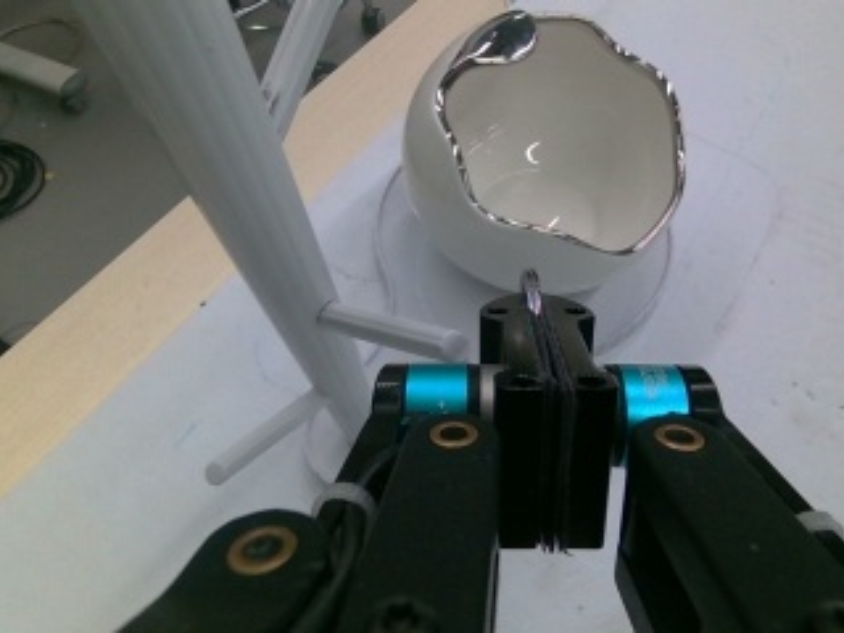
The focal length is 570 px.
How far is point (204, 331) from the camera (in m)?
0.301
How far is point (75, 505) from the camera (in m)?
0.259
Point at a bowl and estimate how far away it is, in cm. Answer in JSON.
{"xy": [542, 151], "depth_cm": 31.1}
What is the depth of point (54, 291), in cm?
104.2
